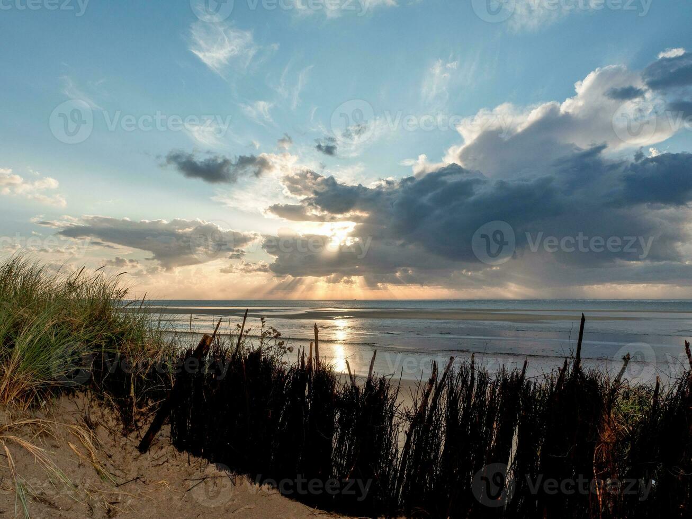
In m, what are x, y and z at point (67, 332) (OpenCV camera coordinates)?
(-3.08, 0.81, 4.55)

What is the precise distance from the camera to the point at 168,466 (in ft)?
13.6

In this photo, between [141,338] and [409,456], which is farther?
[141,338]

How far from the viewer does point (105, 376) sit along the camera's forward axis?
4.58m

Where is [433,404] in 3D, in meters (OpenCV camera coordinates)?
(0.76, 1.26, 3.56)

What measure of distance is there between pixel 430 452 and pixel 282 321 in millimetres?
27806

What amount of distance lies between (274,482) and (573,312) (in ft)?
168

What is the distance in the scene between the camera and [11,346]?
14.3ft

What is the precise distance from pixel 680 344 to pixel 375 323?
56.2ft

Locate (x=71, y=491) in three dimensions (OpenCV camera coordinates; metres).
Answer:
(-2.30, 1.94, 3.45)

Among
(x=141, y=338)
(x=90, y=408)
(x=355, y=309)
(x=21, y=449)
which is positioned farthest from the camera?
(x=355, y=309)

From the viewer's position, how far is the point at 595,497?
322 cm

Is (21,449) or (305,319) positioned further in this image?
(305,319)

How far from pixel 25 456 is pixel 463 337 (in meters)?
18.3

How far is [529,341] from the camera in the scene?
59.7ft

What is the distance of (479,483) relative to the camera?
11.3 feet

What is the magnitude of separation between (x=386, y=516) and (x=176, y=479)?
6.78 feet

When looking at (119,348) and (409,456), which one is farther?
(119,348)

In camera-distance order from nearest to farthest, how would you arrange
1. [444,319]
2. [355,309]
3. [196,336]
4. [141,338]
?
[141,338], [196,336], [444,319], [355,309]

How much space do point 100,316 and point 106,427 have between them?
5.44 feet

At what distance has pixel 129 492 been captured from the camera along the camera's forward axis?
374 centimetres

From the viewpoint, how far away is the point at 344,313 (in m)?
42.3

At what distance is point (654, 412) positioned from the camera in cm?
323
